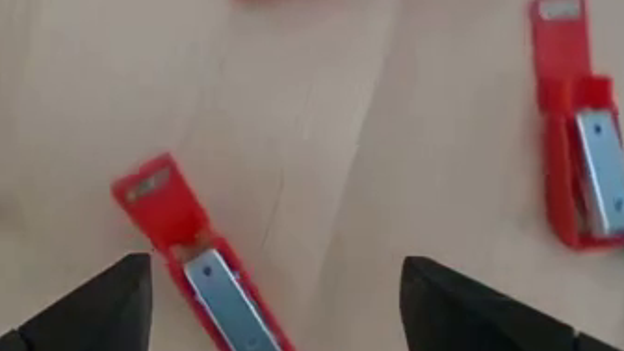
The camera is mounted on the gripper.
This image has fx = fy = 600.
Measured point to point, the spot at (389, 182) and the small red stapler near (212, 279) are 5.7 centimeters apart.
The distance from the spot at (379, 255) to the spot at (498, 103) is 5.5 centimeters.
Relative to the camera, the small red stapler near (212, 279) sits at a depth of 15.2 centimeters.
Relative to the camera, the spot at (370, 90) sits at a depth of 17.2 centimeters.
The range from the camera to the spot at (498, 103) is 18.1 centimeters.
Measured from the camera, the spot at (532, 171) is 18.4 centimeters away.
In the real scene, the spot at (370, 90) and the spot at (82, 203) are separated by 8.5 centimeters, point to point.
